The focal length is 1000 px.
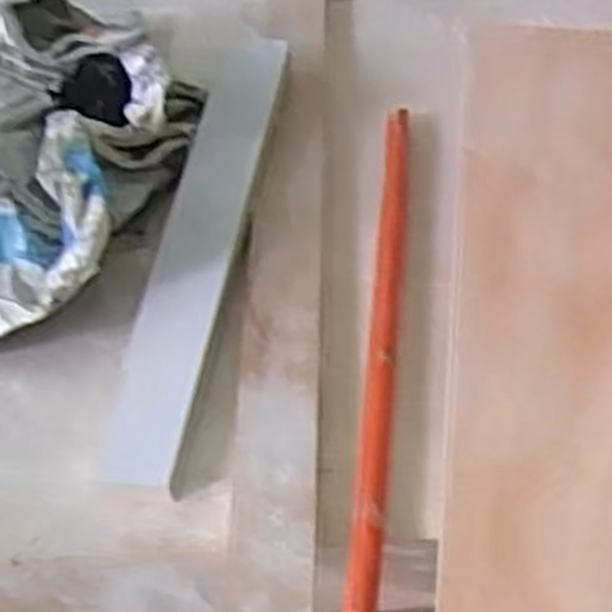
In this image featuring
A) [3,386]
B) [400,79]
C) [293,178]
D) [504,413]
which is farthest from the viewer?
[400,79]

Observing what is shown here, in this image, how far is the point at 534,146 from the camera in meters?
0.716

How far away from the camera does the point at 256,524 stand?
1.940 feet

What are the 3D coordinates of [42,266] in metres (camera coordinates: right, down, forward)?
(-0.174, -0.023, 0.695)

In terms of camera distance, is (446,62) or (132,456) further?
(446,62)

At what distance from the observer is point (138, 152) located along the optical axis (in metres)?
0.776

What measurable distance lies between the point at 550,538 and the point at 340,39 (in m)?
0.520

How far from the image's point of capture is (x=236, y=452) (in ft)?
2.085

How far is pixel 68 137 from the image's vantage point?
0.709m

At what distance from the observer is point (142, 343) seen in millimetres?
691

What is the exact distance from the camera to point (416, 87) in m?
0.880

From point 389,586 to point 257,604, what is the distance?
0.126 metres

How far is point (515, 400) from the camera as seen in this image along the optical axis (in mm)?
625

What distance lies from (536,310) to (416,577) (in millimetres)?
195

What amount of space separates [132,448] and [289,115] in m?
0.317

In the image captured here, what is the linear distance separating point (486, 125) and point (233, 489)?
12.37 inches

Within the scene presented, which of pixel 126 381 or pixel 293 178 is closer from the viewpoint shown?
pixel 126 381

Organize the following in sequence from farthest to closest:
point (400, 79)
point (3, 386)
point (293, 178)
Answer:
point (400, 79), point (293, 178), point (3, 386)

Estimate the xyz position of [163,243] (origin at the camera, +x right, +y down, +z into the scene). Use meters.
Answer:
(-0.102, -0.043, 0.755)

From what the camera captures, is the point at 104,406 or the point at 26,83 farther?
the point at 26,83

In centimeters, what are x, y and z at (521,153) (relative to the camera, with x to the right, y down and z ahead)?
(15.2, -10.5, 71.4)

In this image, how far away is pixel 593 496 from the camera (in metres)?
0.590

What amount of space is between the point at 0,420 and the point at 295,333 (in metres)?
0.203
